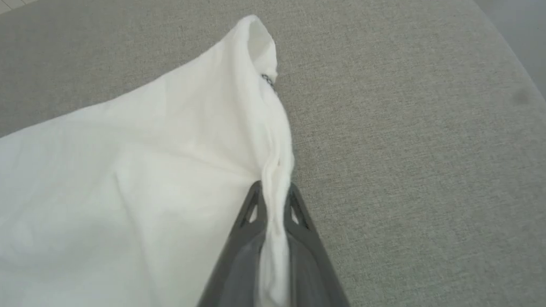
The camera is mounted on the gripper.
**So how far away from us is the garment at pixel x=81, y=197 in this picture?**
I'd say 16 cm.

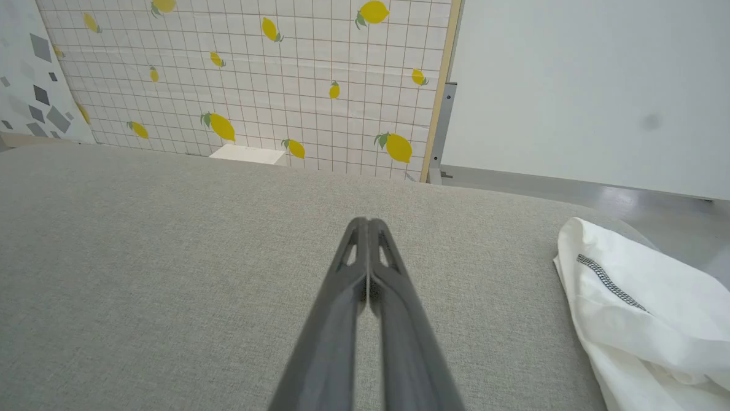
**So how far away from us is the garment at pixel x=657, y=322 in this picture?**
I'd say 21 cm.

